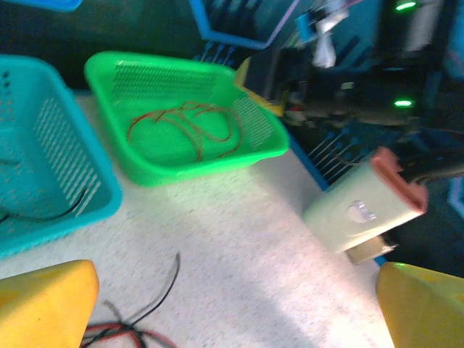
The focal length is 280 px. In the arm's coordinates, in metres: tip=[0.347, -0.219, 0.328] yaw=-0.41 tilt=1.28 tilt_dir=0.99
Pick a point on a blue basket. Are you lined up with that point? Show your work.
Blue basket: at (55, 166)
Going straight down, the gripper lands: below the image
Error right in the image ≈ -0.130 m
Error up in the image ≈ 0.236 m
Image right, in the arm's axes = (cos(yaw), sin(yaw)) = (cos(-0.41), sin(-0.41)) = (0.917, -0.399)
Image up, in the arm's axes = (-sin(yaw), cos(yaw)) = (0.399, 0.917)
Move = error right * image right + error up * image up = -0.130 * (0.917, -0.399) + 0.236 * (0.399, 0.917) = (-0.025, 0.268) m
Target = tip + move = (0.347, -0.219) + (-0.025, 0.268) = (0.322, 0.049) m
Distance to move = sqrt((-0.025)^2 + 0.268^2) = 0.269 m
Lined up (within 0.02 m)? 0.269 >= 0.02, so no
